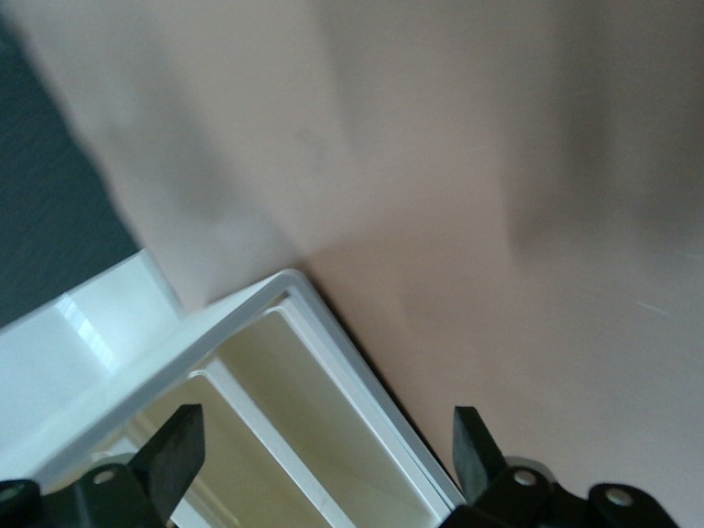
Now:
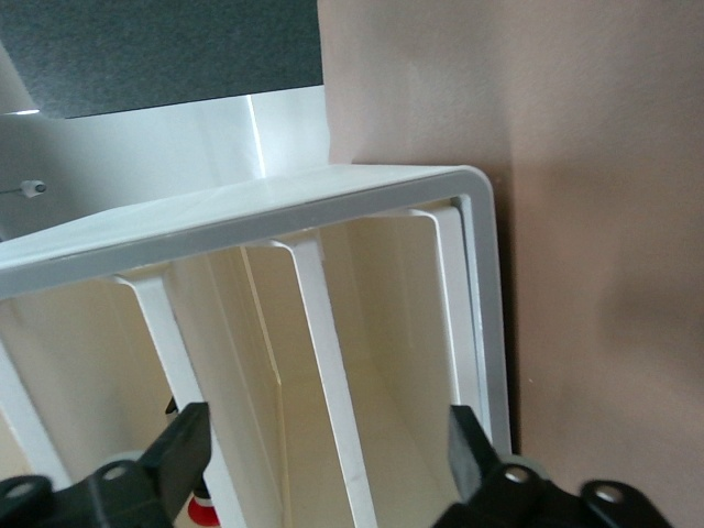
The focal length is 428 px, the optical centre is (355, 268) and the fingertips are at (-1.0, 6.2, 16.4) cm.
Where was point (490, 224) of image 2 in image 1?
[316, 296]
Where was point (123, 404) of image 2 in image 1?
out of view
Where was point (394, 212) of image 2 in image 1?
[253, 319]
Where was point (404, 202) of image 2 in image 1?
[256, 309]
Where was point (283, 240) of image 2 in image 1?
[196, 368]
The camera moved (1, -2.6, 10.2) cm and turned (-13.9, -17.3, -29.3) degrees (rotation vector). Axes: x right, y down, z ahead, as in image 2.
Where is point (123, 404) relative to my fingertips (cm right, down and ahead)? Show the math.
Match in image 1: out of view, so can't triangulate
Depth by eye ~ 25.1 cm
Right of the camera ~ -13.8 cm
Down from the camera ~ 8.0 cm
Offset = (right, down, depth) - fingertips = (-13.8, 8.0, 25.1) - (-1.0, 6.2, 16.4) = (-12.8, 1.8, 8.7) cm
Between the fingers? no
